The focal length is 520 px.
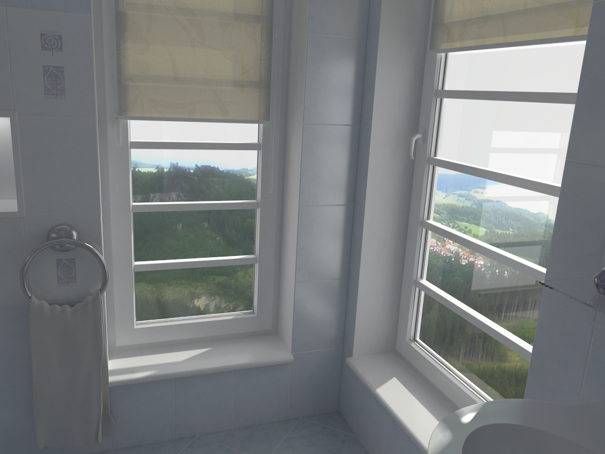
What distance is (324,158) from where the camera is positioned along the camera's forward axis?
2.14 metres

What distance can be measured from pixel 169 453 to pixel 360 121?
1567 mm

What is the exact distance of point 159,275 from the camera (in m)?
2.23

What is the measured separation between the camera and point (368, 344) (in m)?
2.33

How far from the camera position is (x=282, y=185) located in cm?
233

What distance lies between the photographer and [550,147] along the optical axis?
4.91 ft

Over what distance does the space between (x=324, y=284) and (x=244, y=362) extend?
0.48 m

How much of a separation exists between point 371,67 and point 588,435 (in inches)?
58.5

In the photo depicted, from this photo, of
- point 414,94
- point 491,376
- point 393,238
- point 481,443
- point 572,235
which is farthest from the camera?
point 393,238

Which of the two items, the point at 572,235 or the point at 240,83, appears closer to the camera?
the point at 572,235

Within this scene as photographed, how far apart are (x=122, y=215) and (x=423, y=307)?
1.28 meters

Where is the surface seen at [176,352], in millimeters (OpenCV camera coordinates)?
(-544, 544, 2271)

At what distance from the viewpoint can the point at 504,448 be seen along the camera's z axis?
1043 mm

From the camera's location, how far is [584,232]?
3.78 ft

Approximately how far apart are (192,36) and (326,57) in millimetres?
519

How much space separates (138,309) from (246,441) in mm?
728

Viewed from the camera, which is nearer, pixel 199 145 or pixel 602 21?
pixel 602 21

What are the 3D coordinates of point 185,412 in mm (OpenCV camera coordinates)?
(-493, 785, 2214)

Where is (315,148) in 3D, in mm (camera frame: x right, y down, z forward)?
(54, -318, 2115)

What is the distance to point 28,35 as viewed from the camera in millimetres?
1682

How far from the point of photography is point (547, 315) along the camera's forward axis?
49.6 inches

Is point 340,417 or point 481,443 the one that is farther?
point 340,417

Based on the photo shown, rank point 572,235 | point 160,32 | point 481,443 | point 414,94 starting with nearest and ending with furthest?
point 481,443, point 572,235, point 160,32, point 414,94
